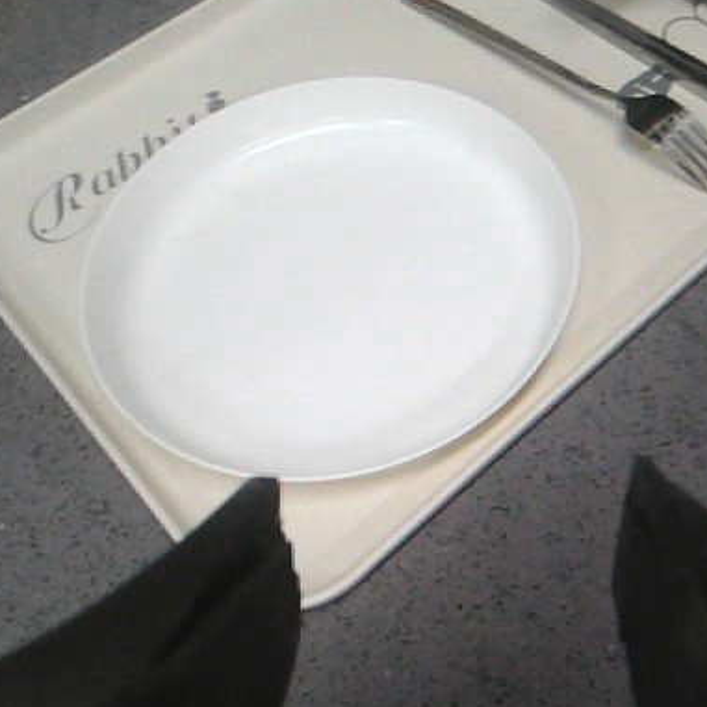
Q1. I'm curious how wide the plate is. (in millimeters)
A1. 183 mm

Q2. How much is the distance from the silver fork @ (654, 115) to the plate @ (333, 277)? (in millimeters)
A2. 145 mm

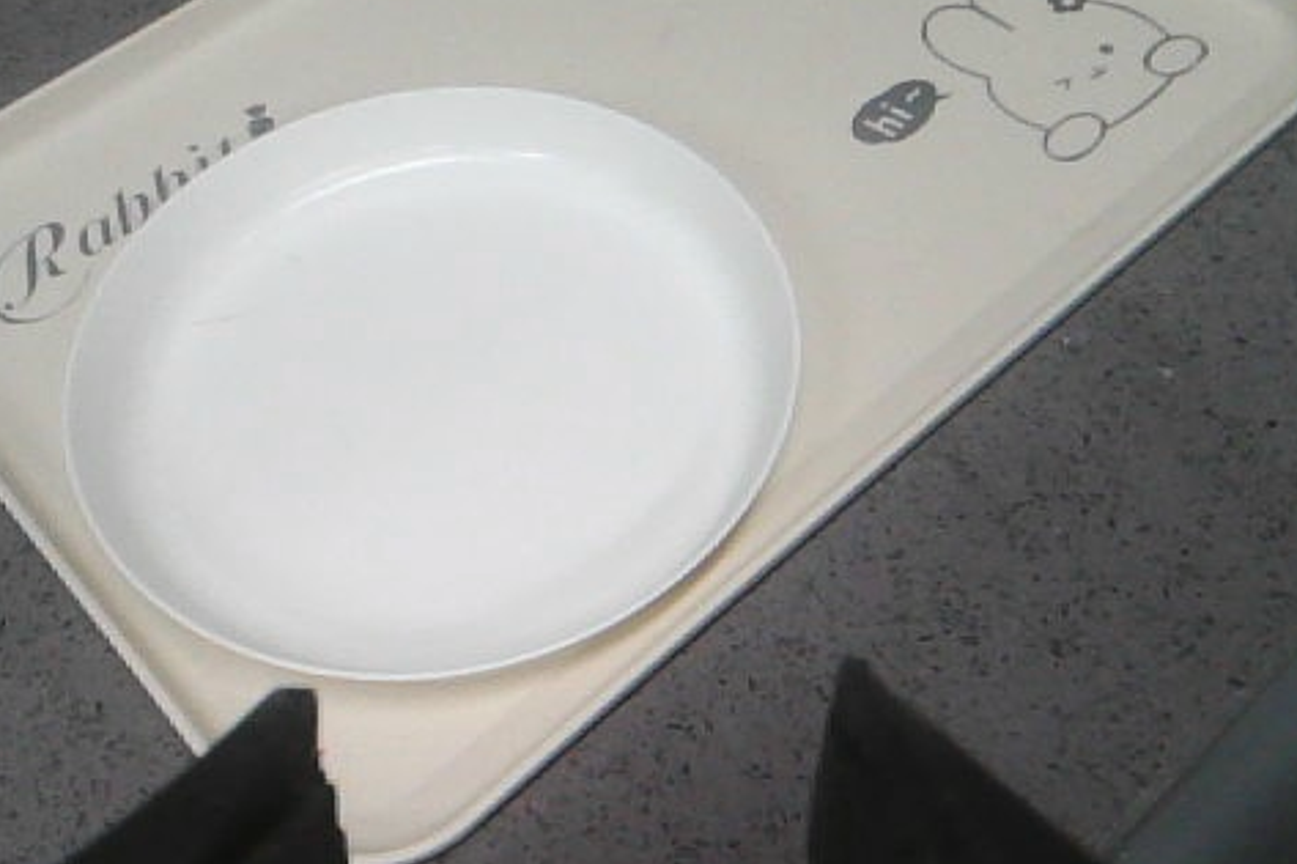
Q3. How much is the distance from the tray @ (966, 86) to the plate @ (431, 385)? (in millimeters)
A3. 185 mm

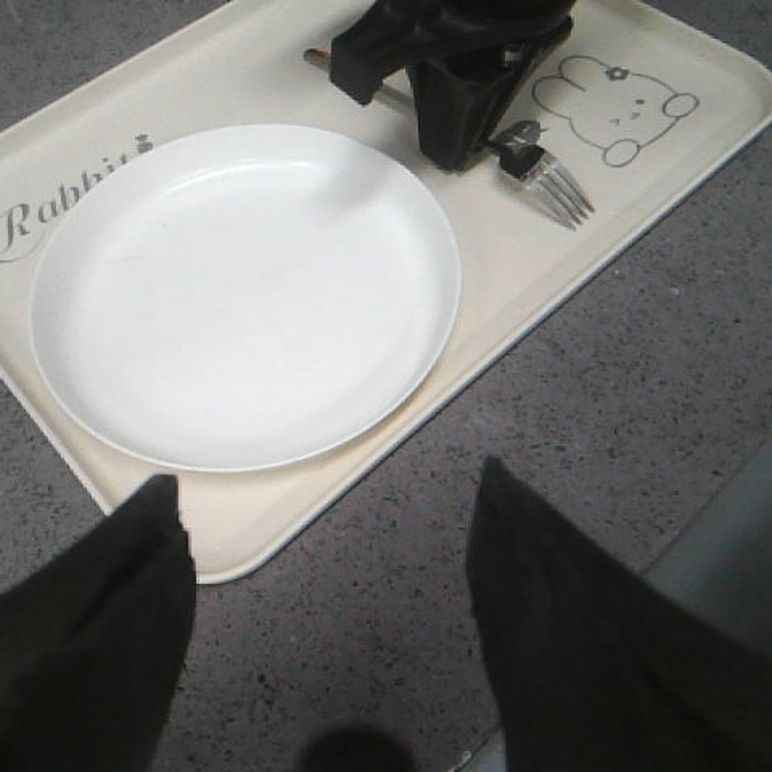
Q4. How much is the distance from the fork @ (526, 161) to the plate @ (245, 298)? (in millimeters)
A4. 145 mm

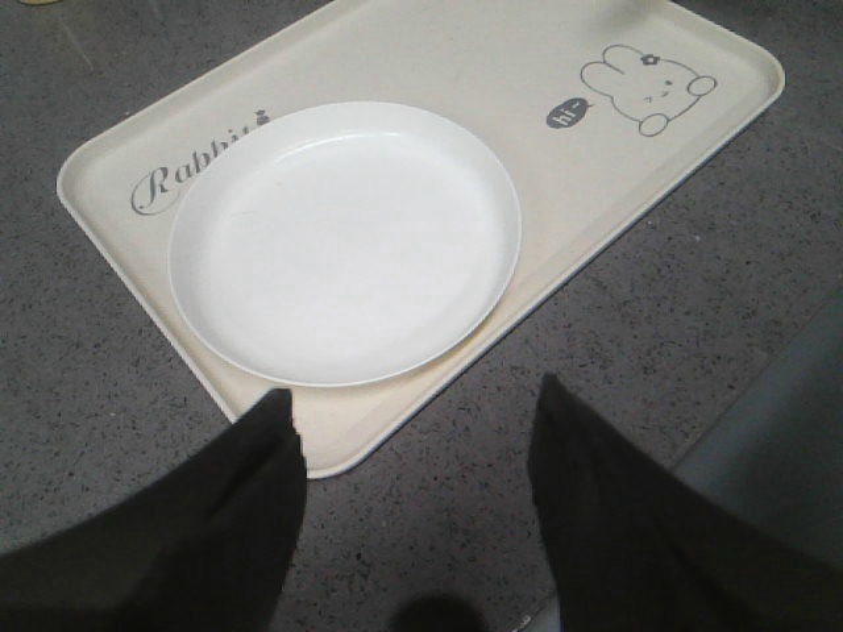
Q5. How much is the distance from the plate @ (347, 242) to the tray @ (601, 102)? (in millimeters)
A5. 183 mm

